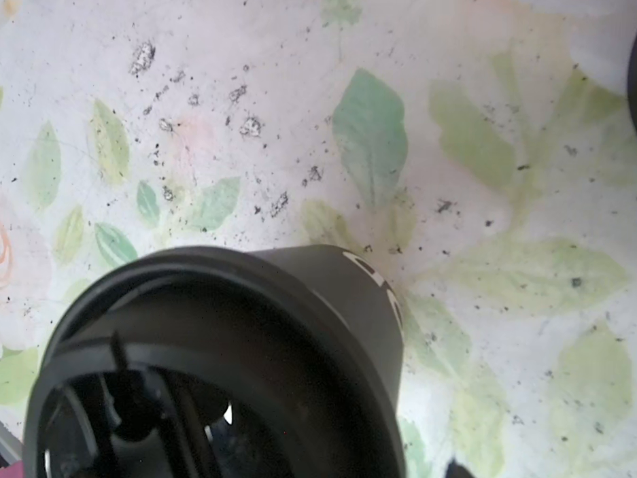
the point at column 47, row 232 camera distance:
258 millimetres.
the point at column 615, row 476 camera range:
183 millimetres.
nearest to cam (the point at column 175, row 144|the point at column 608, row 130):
The point at column 608, row 130.
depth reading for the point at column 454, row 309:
193 millimetres.
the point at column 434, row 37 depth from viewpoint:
183 millimetres.
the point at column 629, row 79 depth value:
162 millimetres.
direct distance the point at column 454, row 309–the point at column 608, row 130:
81 millimetres.
